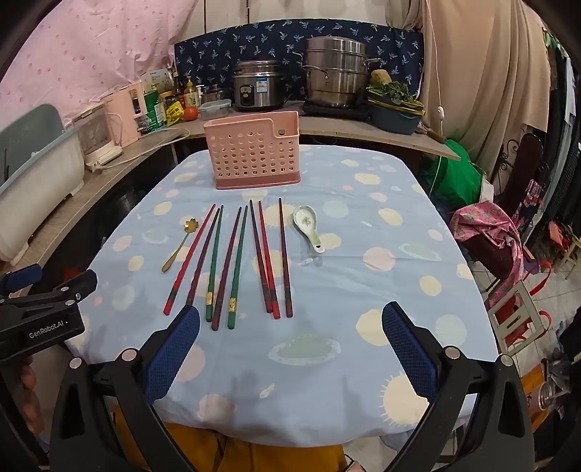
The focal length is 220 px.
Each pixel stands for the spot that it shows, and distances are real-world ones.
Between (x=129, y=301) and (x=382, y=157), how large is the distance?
0.696 m

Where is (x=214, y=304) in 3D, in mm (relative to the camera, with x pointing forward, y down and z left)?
(260, 75, 96)

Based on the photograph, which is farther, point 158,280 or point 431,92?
point 431,92

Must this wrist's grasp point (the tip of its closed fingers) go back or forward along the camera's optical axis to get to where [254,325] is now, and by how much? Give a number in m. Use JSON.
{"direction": "forward", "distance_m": 0.113}

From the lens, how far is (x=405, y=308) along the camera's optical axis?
24.6 centimetres

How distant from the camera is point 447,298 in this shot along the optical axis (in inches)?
9.78

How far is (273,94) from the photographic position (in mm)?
874

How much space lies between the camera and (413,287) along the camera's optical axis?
0.267 meters

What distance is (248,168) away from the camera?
1.419ft

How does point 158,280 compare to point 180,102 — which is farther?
point 180,102

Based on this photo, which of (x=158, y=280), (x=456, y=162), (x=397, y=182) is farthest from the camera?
(x=456, y=162)

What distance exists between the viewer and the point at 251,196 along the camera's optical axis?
0.428 meters

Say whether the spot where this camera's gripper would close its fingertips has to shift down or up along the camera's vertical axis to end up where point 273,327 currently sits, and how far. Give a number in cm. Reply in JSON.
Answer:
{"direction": "down", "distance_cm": 5.7}

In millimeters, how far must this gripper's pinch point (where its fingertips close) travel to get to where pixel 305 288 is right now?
150

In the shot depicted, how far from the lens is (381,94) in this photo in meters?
0.639

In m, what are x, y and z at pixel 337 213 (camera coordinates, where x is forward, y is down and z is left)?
(0.383, -0.053, -0.079)

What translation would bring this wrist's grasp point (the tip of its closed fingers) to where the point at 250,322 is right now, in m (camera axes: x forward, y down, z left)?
(0.115, 0.053, 0.049)

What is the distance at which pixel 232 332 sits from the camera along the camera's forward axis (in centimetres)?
23.4

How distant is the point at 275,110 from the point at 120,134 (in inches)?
27.63

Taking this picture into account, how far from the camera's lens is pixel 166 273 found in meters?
0.296

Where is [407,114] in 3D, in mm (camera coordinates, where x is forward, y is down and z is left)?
(643, -472, -422)

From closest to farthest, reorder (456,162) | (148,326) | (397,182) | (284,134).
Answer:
(148,326) → (284,134) → (397,182) → (456,162)

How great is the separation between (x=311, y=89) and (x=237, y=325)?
928 mm

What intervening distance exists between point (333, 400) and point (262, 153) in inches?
16.44

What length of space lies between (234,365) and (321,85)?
3.087ft

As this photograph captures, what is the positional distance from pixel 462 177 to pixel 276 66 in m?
0.970
